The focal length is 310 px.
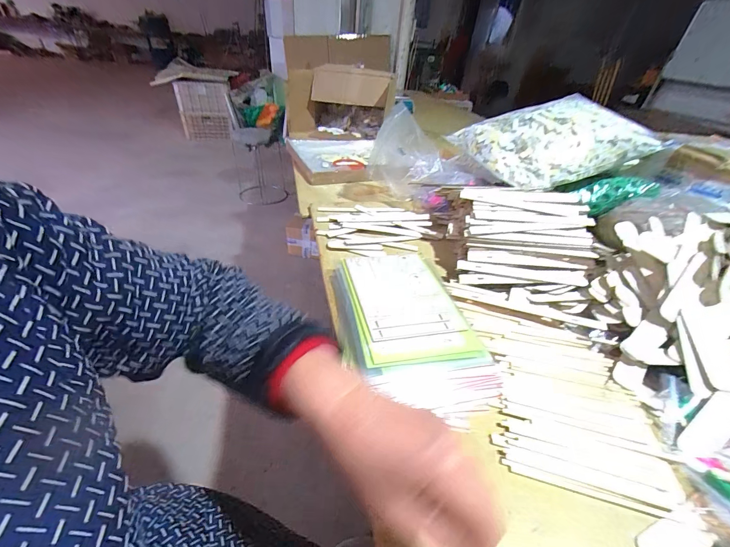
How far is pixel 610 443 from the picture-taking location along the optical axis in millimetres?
329

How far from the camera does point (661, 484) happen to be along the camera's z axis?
0.999ft

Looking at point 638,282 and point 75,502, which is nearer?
point 75,502

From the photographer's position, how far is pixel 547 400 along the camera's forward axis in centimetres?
36.2

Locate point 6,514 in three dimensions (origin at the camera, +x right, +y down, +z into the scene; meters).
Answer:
(-0.151, 0.102, 0.133)

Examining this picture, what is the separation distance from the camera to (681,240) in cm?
43.1

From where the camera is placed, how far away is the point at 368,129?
1.312 m

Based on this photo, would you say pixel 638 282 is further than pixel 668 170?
No

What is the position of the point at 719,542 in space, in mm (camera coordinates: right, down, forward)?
(304, 230, 270)

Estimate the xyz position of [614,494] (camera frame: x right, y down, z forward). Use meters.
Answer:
(0.232, 0.206, 0.294)

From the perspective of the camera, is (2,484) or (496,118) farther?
(496,118)

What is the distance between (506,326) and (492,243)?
0.483 ft

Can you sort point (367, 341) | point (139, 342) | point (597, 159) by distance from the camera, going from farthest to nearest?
1. point (597, 159)
2. point (367, 341)
3. point (139, 342)

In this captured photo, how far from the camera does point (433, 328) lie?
409 millimetres

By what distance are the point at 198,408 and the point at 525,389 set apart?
102.7 cm

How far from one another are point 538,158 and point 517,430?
540 millimetres

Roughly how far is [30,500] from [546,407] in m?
0.417

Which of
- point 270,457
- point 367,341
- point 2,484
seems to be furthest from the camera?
point 270,457

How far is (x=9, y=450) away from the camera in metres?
0.138

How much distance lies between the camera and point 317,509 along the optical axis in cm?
87.3

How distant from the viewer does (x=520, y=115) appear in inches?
27.35

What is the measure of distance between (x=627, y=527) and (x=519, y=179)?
555 mm

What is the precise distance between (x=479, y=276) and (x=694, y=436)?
296 mm
